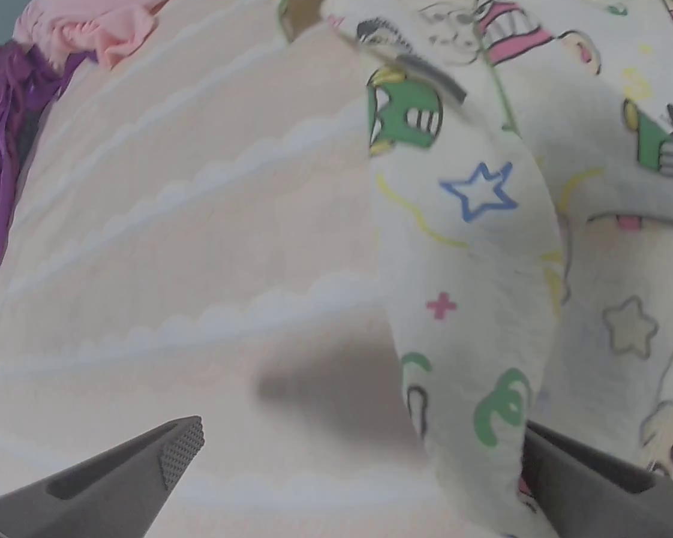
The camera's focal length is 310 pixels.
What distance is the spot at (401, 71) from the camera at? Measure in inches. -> around 4.4 inches
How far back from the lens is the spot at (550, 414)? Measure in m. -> around 0.084 metres
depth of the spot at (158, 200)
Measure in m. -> around 0.162 metres
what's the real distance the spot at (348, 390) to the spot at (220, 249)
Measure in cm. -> around 8.5 centimetres
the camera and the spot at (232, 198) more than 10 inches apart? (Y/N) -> N
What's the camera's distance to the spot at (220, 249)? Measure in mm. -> around 140 millimetres
